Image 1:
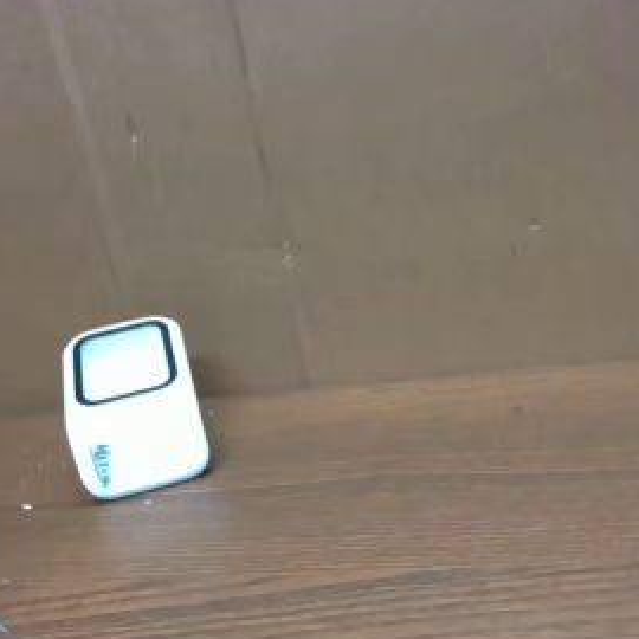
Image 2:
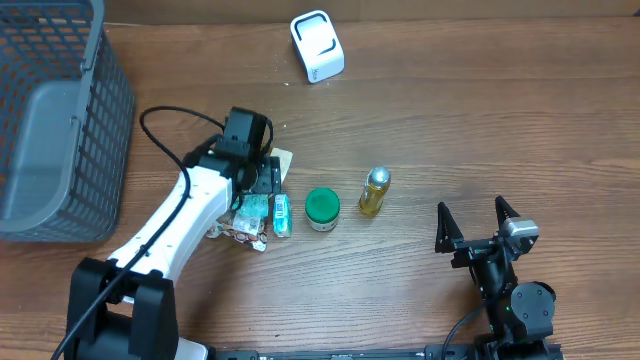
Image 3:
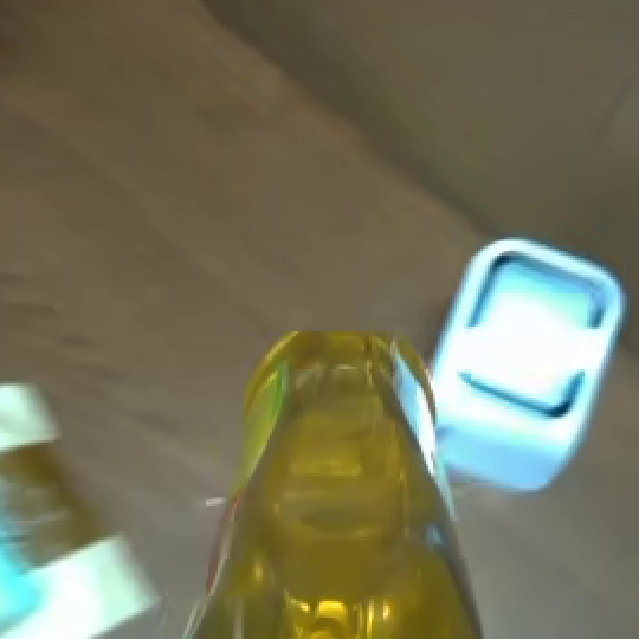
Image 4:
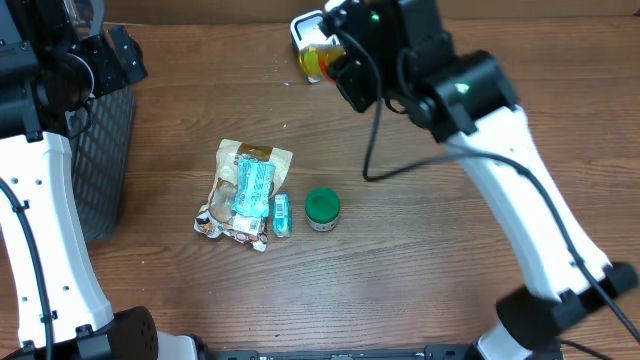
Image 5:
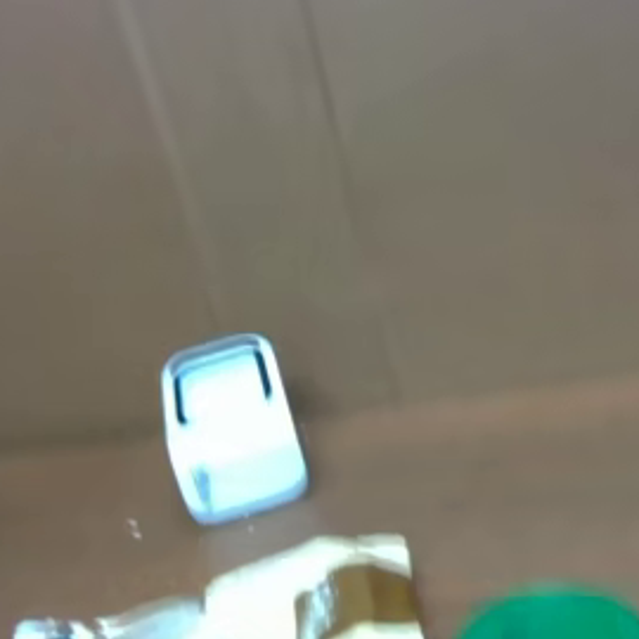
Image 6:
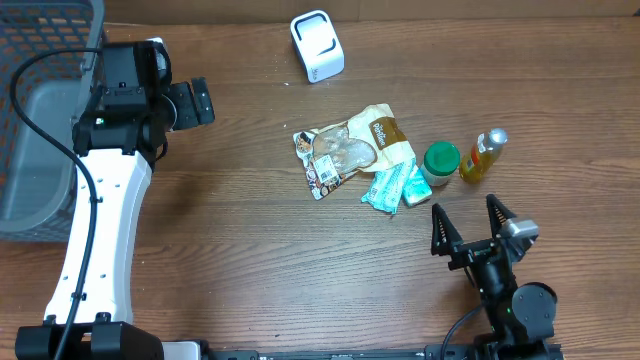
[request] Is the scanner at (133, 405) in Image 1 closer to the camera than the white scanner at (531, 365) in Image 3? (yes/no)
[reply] No
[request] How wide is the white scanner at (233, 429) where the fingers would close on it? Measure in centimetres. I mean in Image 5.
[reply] Roughly 9.2 cm
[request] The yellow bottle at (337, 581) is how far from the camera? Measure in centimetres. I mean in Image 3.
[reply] Roughly 8.9 cm
